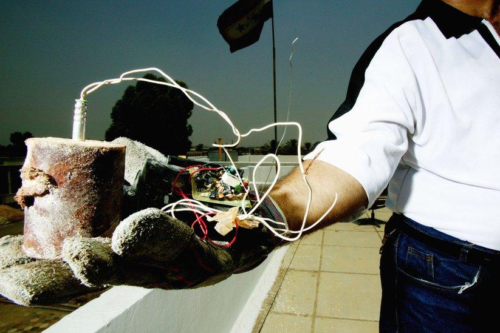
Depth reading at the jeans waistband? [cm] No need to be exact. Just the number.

48

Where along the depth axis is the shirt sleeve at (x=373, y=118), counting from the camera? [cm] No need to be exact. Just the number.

46

